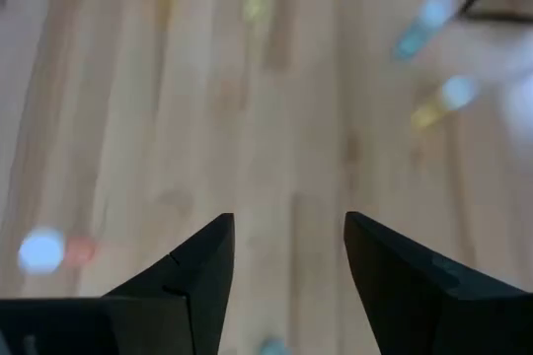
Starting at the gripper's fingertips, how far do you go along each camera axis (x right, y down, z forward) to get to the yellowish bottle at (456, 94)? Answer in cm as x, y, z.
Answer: [15.3, -8.9, 16.5]
